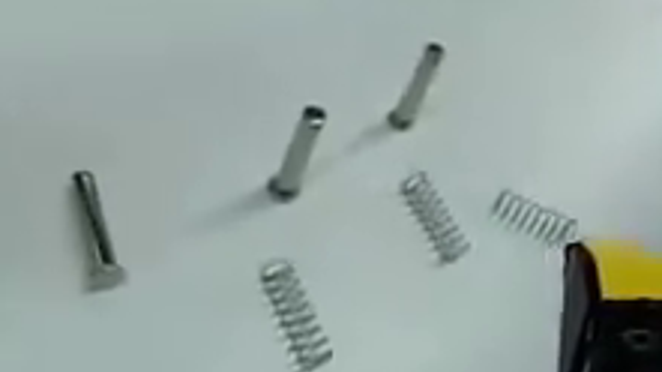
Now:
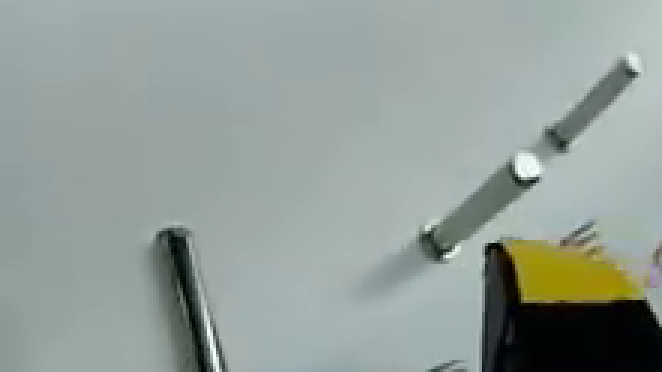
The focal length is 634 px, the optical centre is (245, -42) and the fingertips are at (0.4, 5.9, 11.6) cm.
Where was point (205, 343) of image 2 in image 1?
[105, 240]
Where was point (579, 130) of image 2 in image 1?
[416, 110]
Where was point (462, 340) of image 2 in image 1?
[302, 253]
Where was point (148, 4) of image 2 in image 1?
[76, 41]
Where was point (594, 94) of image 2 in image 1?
[417, 76]
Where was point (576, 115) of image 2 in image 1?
[409, 97]
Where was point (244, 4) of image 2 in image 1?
[149, 37]
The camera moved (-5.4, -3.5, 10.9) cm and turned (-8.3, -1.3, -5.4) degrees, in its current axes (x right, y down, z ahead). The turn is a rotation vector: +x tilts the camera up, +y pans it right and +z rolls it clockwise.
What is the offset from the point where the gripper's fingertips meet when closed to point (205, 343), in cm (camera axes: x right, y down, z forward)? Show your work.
Same point in image 1: (105, 240)
Lens distortion: too large to triangulate
Estimated depth ≈ 16.4 cm
Right of the camera ≈ -1.2 cm
Down from the camera ≈ 11.5 cm
From the fingertips = (right, down, depth) - fingertips = (-1.2, 11.5, 16.4) - (0.4, 5.9, 11.6) = (-1.6, 5.6, 4.8) cm
Between the fingers? no
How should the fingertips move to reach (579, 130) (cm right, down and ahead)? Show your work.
Same point in image 1: (416, 110)
Lens distortion: too large to triangulate
Estimated depth ≈ 25.6 cm
Right of the camera ≈ 15.4 cm
Down from the camera ≈ 7.9 cm
From the fingertips = (right, down, depth) - fingertips = (15.4, 7.9, 25.6) - (0.4, 5.9, 11.6) = (15.0, 2.0, 14.0) cm
Between the fingers? no
